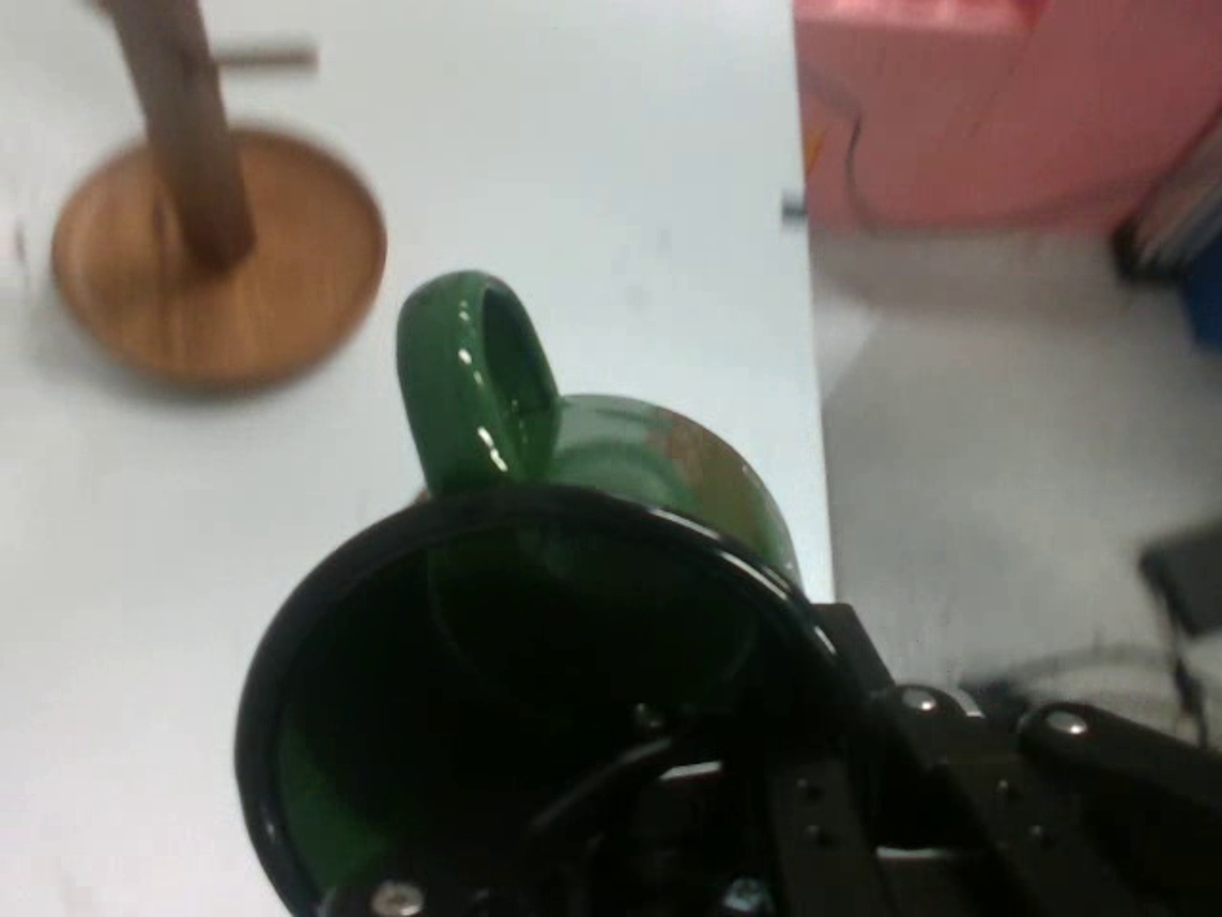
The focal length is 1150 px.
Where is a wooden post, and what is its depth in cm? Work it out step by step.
Location: (163, 39)
Opposite edges: (150, 139), (225, 115)
Size in the image = sqrt((225 - 150)^2 + (139 - 115)^2) = 79 px
True size: about 2.9 cm
Distance from the camera = focal length * true size / size in the image = 1150 * 2.9 / 79 = 42.2 cm
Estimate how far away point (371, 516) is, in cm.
51.1
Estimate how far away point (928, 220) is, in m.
1.408
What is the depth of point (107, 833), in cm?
43.6
